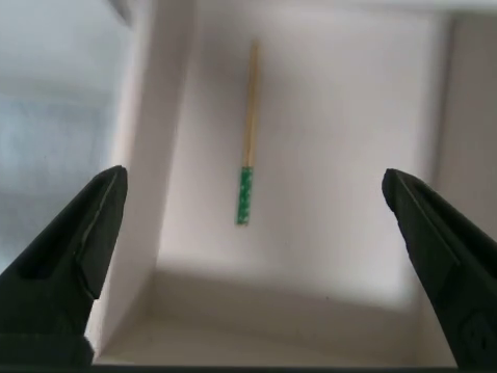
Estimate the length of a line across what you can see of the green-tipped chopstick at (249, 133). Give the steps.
Physical size ≈ 22.2 cm
Endpoints: (242, 225), (257, 40)
Apparent size = √((257 - 242)² + (225 - 40)²) = 186 px
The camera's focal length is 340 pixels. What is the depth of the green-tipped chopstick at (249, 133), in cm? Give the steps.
Distance = focal length × physical size / apparent size = 340 × 22.2 / 186 = 40.6 cm
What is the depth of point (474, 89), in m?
0.334
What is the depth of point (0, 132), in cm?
83.3
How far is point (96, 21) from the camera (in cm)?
33.9
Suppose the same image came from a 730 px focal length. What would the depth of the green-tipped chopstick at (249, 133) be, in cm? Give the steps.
Distance = focal length × physical size / apparent size = 730 × 22.2 / 186 = 87.1 cm
